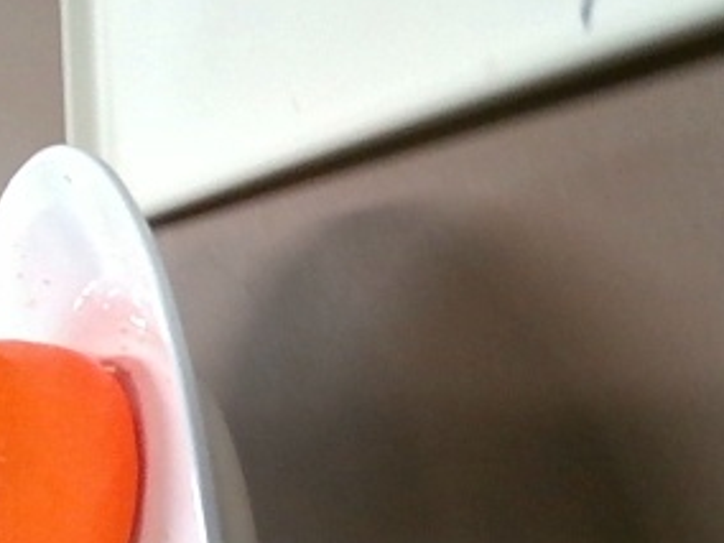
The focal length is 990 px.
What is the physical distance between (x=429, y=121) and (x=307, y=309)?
7.1cm

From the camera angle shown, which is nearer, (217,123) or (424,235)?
(424,235)

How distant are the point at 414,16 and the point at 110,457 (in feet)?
0.409

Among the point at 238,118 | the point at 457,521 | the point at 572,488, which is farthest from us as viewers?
the point at 238,118

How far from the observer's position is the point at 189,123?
0.337 m

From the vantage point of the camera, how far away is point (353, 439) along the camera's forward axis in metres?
0.262

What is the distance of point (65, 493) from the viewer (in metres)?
0.211

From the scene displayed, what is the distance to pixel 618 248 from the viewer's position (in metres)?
0.191

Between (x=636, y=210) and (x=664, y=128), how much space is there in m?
0.015

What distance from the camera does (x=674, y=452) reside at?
0.591 feet

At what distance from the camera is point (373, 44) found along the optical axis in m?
0.251

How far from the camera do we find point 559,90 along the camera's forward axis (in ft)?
0.671

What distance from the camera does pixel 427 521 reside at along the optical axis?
0.236 meters

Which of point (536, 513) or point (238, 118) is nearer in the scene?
point (536, 513)

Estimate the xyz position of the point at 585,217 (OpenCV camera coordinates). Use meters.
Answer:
(0.043, -0.010, 0.198)

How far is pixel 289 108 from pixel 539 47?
9.9cm

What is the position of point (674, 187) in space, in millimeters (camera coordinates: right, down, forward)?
(55, -15, 181)

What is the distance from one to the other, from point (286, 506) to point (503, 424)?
0.324ft

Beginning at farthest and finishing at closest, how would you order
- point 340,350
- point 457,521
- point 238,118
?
point 238,118
point 340,350
point 457,521

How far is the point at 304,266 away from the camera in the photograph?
0.282m

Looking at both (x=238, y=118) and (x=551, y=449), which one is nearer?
(x=551, y=449)

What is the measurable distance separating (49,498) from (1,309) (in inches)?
3.14

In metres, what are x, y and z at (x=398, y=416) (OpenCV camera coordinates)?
(0.009, 0.037, 0.246)
